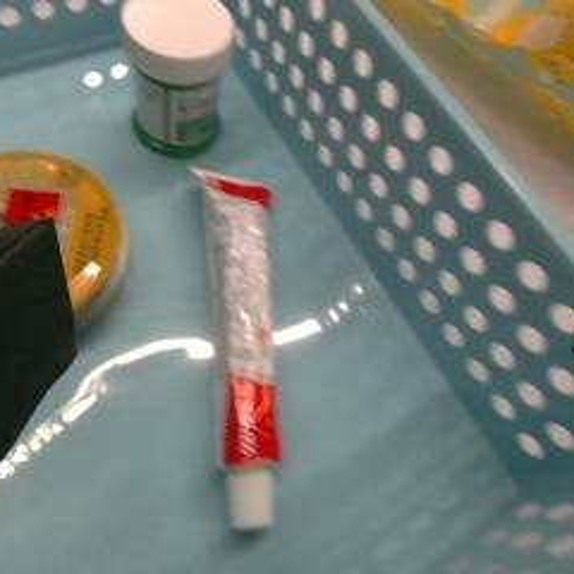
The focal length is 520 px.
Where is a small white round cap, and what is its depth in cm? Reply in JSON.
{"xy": [252, 481], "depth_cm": 16.3}
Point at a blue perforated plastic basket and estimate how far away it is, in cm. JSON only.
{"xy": [477, 462], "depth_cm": 19.0}
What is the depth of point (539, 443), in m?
0.17
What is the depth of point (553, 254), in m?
0.14
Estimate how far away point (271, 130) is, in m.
0.24
